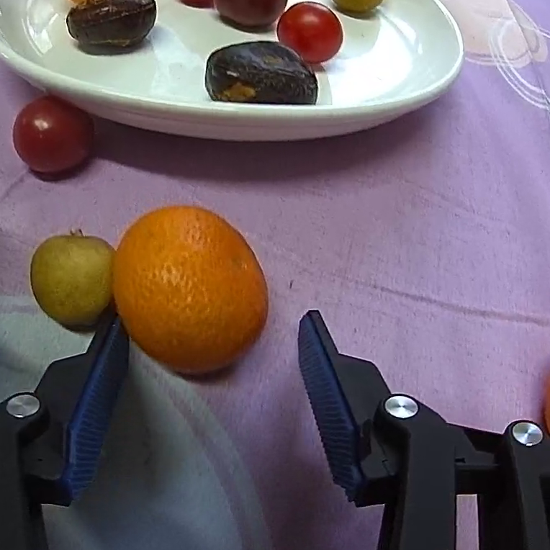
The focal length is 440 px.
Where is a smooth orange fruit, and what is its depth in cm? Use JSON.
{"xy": [189, 289], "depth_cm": 10.3}
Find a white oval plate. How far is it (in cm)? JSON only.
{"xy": [401, 55], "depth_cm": 21.7}
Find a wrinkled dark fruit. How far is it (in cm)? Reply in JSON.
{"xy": [253, 71], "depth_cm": 15.2}
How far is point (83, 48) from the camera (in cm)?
20.6
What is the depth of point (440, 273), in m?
0.146
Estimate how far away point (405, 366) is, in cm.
12.4
